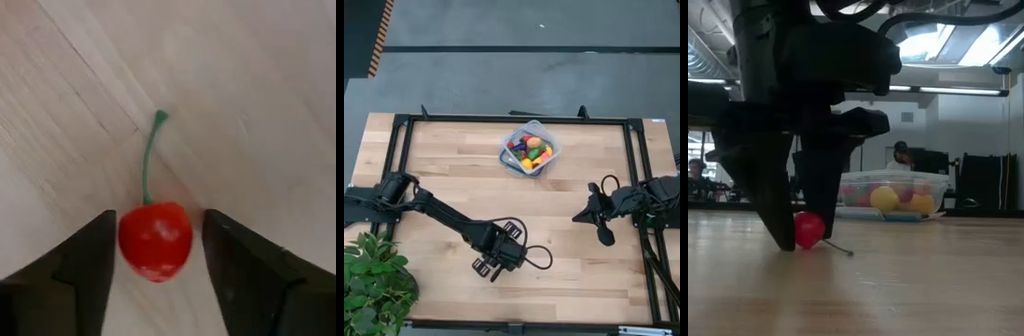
Prompt: 7 centimetres — is point (45, 205) closer than that to the camera?
Response: No.

Prompt: How far is point (169, 310) to the small toy cherry at (154, 240)? Write numbers in words.
Response: Four centimetres.

Prompt: Find the depth of point (177, 240). Write numbers in words.
Response: Eight centimetres.

Prompt: Point (37, 68) is how far from the camera? Write numbers in words.
Response: Nine centimetres.

Prompt: Is the small toy cherry at (154, 240) more in the foreground than point (169, 310)?
Response: Yes.

Prompt: What's the distance to the thin green stem at (147, 152) from the camera position? Write numbers in words.
Response: Nine centimetres.

